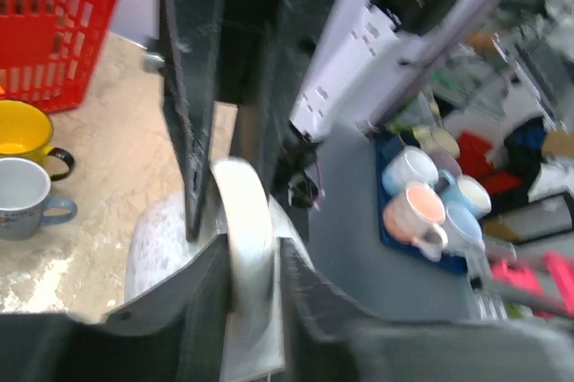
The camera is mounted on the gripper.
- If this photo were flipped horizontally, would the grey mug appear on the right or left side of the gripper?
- right
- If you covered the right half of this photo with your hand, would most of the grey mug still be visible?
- yes
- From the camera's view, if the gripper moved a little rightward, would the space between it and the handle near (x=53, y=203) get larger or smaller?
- larger
